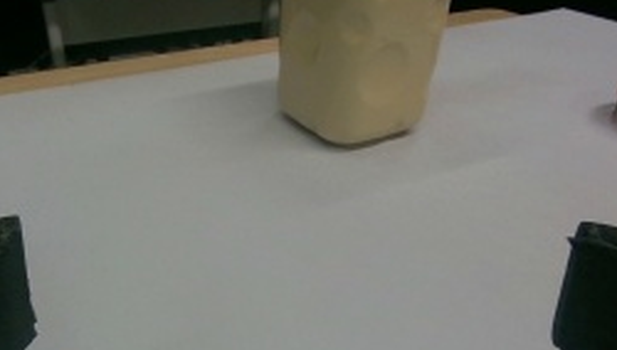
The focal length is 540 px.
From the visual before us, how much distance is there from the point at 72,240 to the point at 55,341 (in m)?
0.07

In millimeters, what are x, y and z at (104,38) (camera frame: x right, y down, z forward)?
(-649, -437, 1679)

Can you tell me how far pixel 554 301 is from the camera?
0.817ft

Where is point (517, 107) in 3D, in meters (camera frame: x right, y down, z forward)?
(0.158, -0.051, 0.438)

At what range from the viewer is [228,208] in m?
0.29

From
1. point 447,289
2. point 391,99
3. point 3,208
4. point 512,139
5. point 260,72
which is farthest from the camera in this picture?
point 260,72

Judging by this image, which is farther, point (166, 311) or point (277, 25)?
point (277, 25)

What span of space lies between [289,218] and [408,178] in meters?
0.09

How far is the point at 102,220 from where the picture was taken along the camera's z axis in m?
0.27

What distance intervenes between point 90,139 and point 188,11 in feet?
5.15

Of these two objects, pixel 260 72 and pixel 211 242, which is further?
pixel 260 72

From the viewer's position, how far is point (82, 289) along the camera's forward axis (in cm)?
22.6

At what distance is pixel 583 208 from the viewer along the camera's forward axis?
0.32 meters

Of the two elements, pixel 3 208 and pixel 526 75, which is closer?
pixel 3 208

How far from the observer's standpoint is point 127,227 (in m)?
0.27

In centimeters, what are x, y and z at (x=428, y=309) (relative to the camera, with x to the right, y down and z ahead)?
(5.1, 5.9, 23.7)

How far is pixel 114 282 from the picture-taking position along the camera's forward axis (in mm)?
232

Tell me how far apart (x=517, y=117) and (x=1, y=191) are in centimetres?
35.8

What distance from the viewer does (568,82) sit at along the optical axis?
0.49 m

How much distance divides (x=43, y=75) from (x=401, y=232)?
37.4 centimetres

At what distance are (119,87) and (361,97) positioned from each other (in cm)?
20.3

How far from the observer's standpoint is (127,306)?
0.718 feet

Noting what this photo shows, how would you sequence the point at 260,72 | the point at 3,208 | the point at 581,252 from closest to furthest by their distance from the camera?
the point at 581,252
the point at 3,208
the point at 260,72
